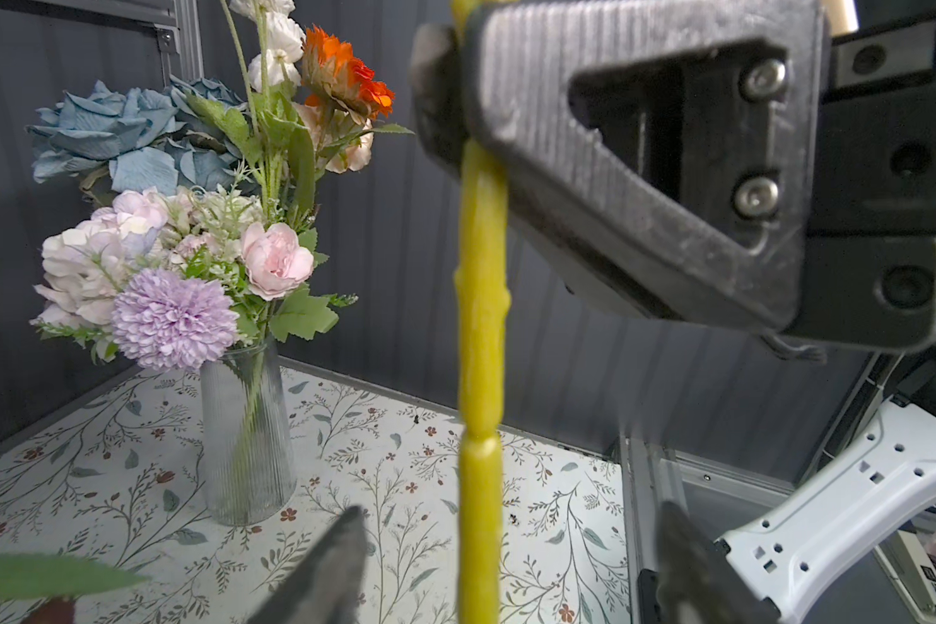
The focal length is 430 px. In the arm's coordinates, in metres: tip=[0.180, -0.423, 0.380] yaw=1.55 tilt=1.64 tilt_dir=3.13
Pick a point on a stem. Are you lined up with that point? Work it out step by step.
Stem: pixel (478, 298)
Spot straight below the gripper: (504, 530)
Offset right in the image: about -0.013 m
Offset up in the image: about -0.013 m (as if seen from straight overhead; perspective puts the point's pixel above the landing spot)
Image right, in the arm's axes = (cos(yaw), sin(yaw)) = (cos(1.55), sin(1.55)) = (0.021, 1.000)
Image up, in the arm's axes = (-sin(yaw), cos(yaw)) = (-1.000, 0.021)
Move = offset right * image right + offset up * image up = -0.013 * (0.021, 1.000) + (-0.013) * (-1.000, 0.021) = (0.013, -0.013) m
Goal = tip + move = (0.180, -0.423) + (0.013, -0.013) = (0.193, -0.436) m
Distance to move = sqrt(0.013^2 + (-0.013)^2) = 0.018 m
Lined up (within 0.02 m)? 0.018 < 0.02, so yes
